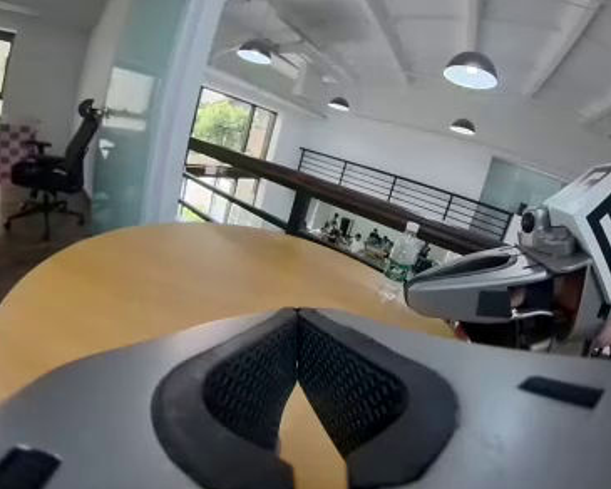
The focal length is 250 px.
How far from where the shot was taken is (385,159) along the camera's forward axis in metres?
5.886

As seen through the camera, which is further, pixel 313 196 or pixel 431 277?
pixel 313 196

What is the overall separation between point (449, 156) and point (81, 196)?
6.602m

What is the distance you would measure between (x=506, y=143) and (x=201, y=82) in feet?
20.306

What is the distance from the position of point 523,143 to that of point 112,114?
6897 millimetres

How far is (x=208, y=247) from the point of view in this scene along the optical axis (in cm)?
70.3

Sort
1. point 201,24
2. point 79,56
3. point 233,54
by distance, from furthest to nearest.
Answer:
point 233,54, point 79,56, point 201,24

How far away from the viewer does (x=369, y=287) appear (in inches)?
29.56

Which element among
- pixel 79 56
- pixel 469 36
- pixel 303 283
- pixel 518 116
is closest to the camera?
pixel 303 283

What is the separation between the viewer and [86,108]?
1.400 meters

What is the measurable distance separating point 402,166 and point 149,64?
5851 mm

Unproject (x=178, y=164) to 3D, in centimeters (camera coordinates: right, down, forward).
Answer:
(-64.9, -38.3, 114.8)

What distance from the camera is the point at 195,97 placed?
1037mm

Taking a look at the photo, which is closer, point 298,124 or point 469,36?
point 469,36

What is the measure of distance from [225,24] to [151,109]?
395.0cm

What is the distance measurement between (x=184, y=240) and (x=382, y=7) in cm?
421.5

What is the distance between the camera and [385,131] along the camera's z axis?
566.9 cm

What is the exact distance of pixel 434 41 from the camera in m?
3.152

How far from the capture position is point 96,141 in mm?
1403

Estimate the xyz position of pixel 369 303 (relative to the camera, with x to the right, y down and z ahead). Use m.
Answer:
(0.166, 0.159, 0.670)

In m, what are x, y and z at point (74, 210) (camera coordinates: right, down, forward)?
(-2.058, -0.200, 1.770)

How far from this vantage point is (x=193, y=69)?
95.1 centimetres

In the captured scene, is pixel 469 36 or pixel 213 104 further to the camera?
pixel 213 104
